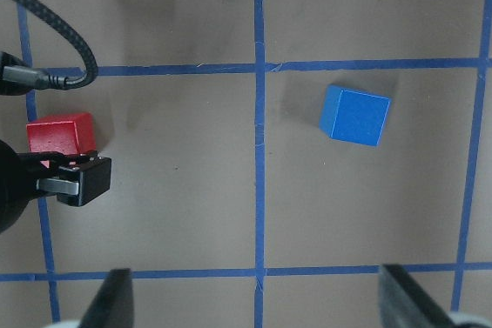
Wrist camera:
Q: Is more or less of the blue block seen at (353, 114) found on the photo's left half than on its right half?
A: less
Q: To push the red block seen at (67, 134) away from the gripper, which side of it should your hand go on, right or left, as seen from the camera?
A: right
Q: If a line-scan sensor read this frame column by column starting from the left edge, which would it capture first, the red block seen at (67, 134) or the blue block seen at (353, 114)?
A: the red block
